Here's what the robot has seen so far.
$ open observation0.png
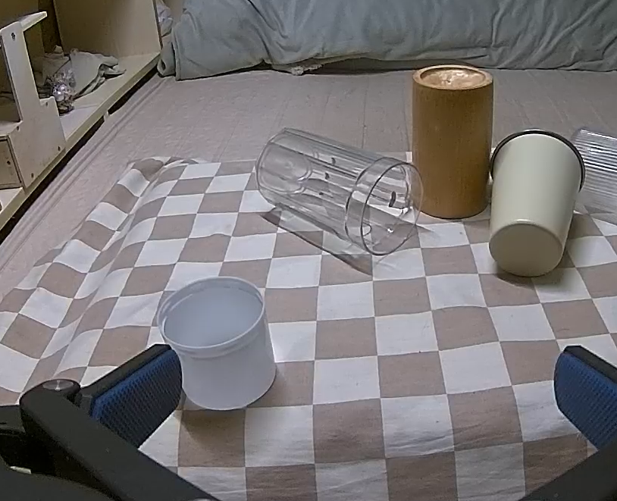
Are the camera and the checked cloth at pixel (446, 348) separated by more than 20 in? no
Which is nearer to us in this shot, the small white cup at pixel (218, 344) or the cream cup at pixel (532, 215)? the small white cup
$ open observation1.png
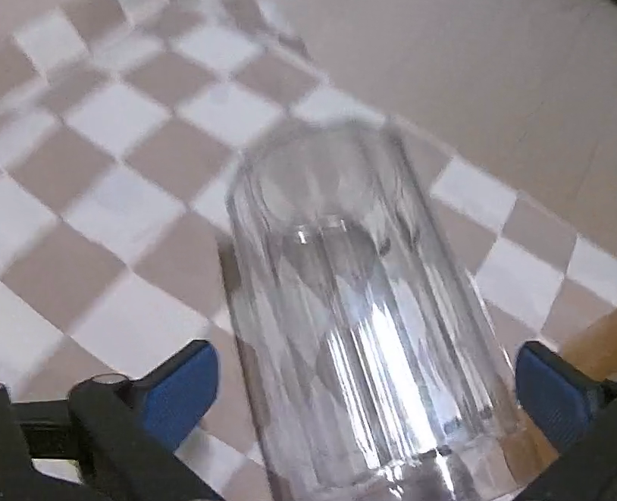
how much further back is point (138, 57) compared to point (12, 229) roughly 2.5 in
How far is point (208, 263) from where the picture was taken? roughly 8.9 in
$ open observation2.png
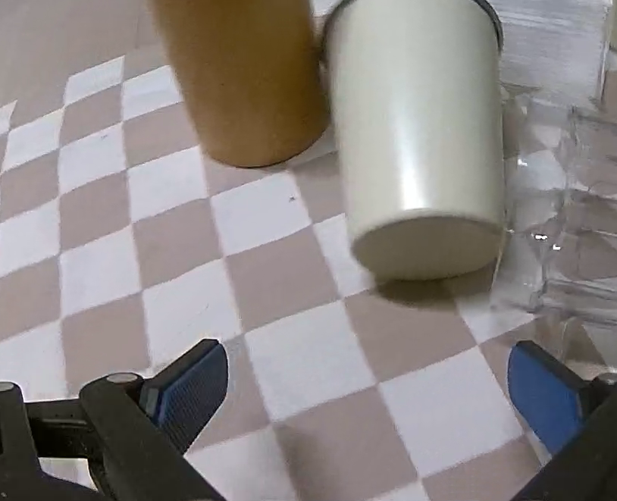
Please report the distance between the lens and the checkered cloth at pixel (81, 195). roughly 10.8 in
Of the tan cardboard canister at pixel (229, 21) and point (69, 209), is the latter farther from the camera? yes
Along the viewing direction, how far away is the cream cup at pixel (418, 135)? roughly 7.3 in
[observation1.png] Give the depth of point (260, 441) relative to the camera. roughly 7.7 in
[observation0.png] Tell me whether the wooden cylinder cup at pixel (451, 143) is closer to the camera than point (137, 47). yes
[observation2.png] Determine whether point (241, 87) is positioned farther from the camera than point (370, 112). yes
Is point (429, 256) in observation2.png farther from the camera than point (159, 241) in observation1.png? no
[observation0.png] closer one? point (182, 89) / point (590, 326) point (590, 326)
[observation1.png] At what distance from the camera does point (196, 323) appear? roughly 8.4 in
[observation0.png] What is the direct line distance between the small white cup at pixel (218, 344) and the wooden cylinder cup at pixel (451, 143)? roughly 10.1 in
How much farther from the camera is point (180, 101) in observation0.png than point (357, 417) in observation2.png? 30.8 in
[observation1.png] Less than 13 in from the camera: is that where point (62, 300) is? yes
